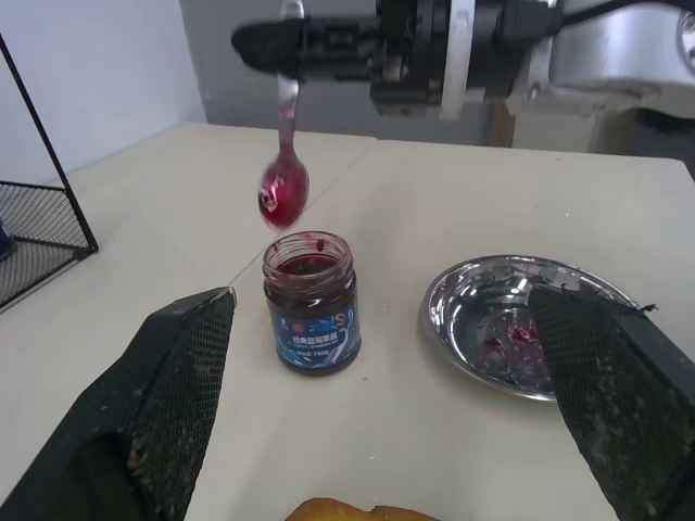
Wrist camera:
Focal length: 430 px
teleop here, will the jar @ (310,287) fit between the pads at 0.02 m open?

No.

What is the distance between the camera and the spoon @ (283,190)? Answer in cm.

Approx. 25.6 cm.

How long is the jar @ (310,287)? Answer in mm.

Approx. 92 mm.

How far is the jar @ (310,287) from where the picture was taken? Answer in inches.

Approx. 9.6 in.

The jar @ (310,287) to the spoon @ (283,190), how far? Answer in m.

Approx. 0.061 m.

